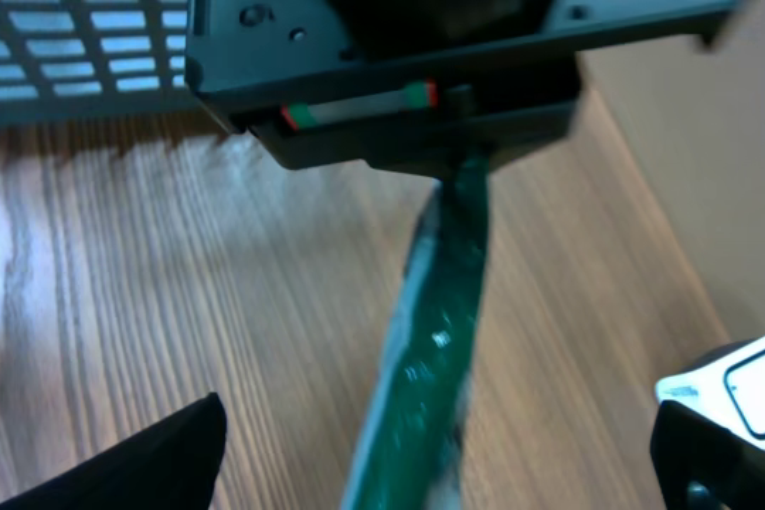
Need the vertical delta between the gripper's pointing axis and the mint-green packet in gripper coordinates. In meters, please.
Down by 0.010 m

Please report the left/right offset of the mint-green packet from the gripper. In meters, please.
Left by 0.007 m

